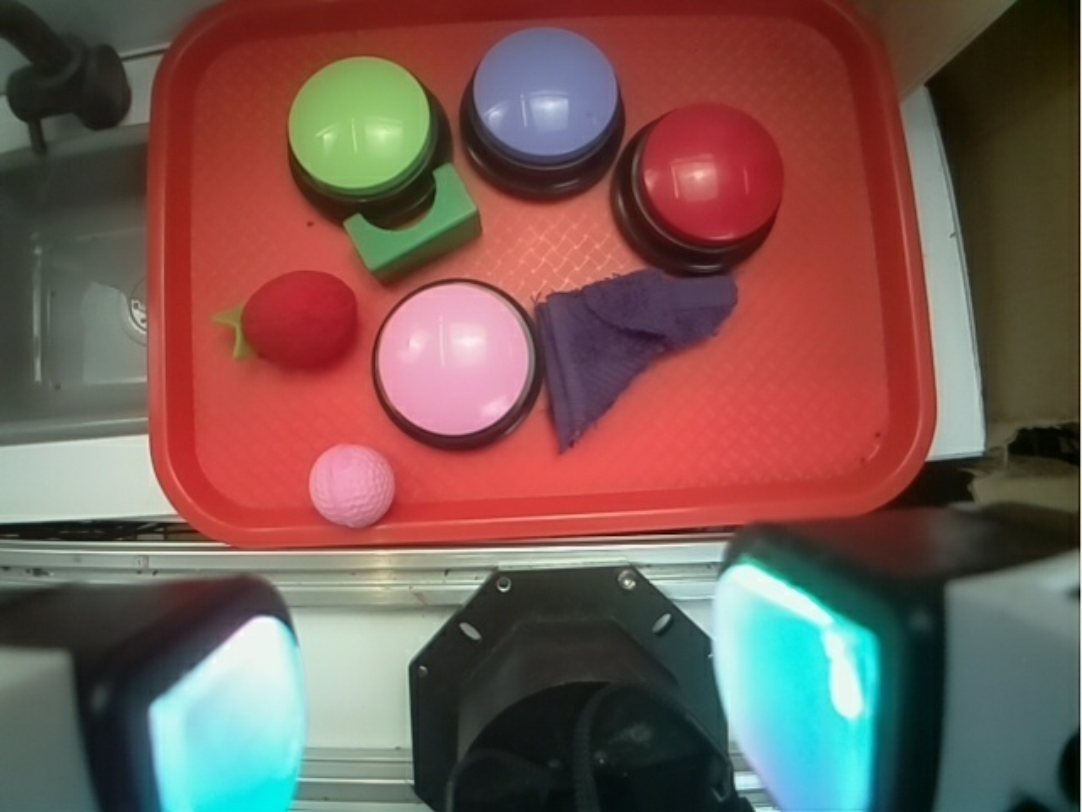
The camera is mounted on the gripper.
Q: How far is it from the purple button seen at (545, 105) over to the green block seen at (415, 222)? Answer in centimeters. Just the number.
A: 8.5
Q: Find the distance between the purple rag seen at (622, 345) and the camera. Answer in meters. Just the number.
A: 0.277
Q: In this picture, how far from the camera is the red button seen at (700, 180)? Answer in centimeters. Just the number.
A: 26.6
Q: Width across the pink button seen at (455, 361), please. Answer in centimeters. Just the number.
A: 7.8
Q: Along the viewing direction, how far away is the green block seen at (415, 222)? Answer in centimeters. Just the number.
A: 27.6
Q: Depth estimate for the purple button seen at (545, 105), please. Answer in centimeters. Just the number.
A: 26.8
